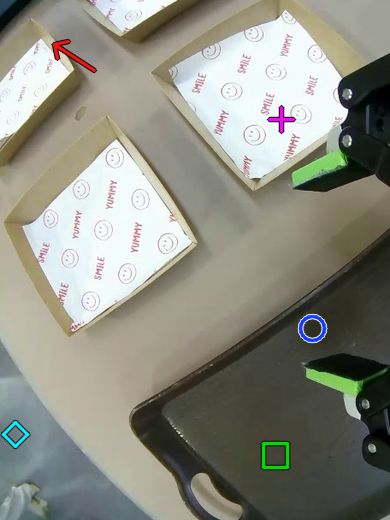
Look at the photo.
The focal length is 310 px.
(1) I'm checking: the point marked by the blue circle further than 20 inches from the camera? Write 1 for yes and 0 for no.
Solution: 0
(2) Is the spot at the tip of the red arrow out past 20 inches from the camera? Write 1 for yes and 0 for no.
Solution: 0
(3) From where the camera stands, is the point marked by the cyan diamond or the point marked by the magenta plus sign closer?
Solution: the point marked by the magenta plus sign
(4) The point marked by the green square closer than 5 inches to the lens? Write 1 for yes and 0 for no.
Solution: 0
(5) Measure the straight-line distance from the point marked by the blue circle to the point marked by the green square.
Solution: approximately 5.3 inches
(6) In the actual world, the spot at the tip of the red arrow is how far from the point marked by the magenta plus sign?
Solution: approximately 10.3 inches
